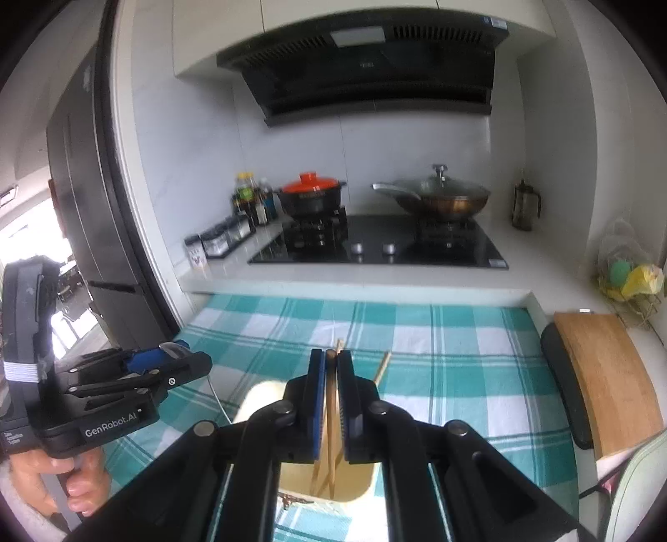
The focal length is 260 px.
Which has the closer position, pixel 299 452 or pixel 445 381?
pixel 299 452

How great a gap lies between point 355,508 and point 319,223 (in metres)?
0.787

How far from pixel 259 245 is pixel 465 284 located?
2.240 ft

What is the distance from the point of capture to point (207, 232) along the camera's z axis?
0.817 metres

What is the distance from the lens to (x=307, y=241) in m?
0.826

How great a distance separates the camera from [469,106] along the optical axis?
0.643 metres

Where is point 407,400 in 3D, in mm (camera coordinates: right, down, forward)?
(127, 183, 375)

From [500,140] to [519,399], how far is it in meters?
0.953

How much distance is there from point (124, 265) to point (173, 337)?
347 millimetres

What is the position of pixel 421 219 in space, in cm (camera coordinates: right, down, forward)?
(28.2, -20.9, 72.8)

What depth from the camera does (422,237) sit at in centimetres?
72.0

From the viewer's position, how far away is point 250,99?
2.922 ft

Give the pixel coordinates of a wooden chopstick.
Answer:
(327, 417)

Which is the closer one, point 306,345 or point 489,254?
point 306,345

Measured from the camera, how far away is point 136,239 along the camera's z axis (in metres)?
0.630

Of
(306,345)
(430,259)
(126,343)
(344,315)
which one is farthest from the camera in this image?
(126,343)

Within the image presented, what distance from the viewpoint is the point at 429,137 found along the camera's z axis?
2.705ft

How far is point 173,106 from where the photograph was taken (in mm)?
599
